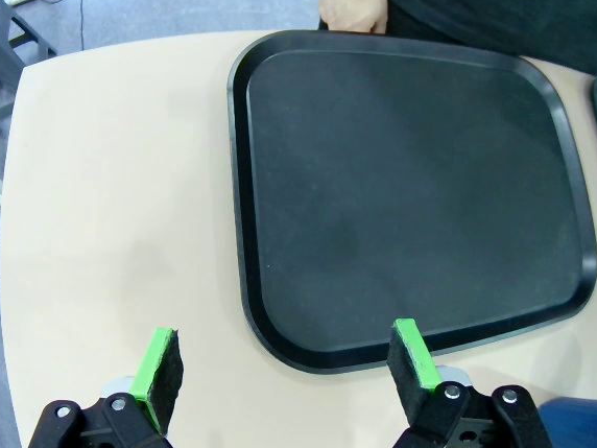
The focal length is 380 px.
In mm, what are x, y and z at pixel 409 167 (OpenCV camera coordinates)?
(88, -45, 289)

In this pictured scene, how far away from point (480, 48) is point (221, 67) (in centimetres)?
25.4

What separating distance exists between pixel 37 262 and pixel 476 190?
355 mm

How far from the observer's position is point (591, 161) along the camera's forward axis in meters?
0.335

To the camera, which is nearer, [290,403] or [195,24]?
[290,403]

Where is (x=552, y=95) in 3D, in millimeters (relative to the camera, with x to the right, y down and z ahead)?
(276, -139, 329)

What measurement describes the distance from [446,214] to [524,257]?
0.090m

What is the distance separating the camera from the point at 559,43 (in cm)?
33.2

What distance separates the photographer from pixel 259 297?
0.250 metres

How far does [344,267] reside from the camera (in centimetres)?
26.6

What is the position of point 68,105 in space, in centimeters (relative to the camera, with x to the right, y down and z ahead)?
(-18.8, -9.8, 26.0)

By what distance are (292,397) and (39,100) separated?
31.3 centimetres

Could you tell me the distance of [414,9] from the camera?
0.366m

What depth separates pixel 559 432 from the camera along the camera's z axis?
0.749ft

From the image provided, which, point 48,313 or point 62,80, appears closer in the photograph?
point 48,313

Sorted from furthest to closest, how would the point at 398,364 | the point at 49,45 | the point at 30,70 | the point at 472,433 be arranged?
the point at 49,45 → the point at 30,70 → the point at 398,364 → the point at 472,433

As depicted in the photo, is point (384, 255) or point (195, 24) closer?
point (384, 255)

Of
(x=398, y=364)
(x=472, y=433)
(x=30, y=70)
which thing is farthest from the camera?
(x=30, y=70)

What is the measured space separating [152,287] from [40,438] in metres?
0.183

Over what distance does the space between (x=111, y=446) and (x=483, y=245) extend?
292 millimetres

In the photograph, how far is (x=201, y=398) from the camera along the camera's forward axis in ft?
0.774

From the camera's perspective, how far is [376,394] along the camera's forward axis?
0.835ft

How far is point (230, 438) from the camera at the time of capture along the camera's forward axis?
233 millimetres
